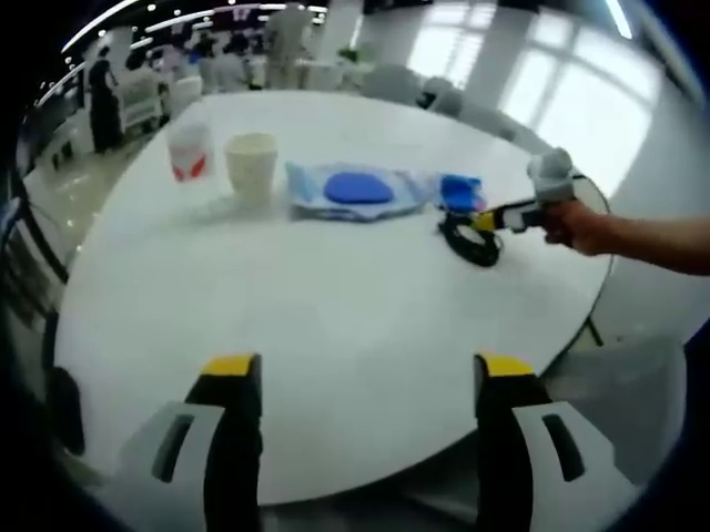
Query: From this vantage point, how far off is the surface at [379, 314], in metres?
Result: That's 0.229 metres.
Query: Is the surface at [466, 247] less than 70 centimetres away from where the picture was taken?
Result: Yes
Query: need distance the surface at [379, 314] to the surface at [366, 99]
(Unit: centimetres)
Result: It comes to 105.0 centimetres.
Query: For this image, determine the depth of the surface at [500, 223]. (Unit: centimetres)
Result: Depth: 32.3 centimetres.
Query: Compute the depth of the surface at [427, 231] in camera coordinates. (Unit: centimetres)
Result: The surface at [427, 231] sits about 33.5 centimetres away.
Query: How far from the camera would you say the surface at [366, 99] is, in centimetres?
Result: 90.7 centimetres, roughly.
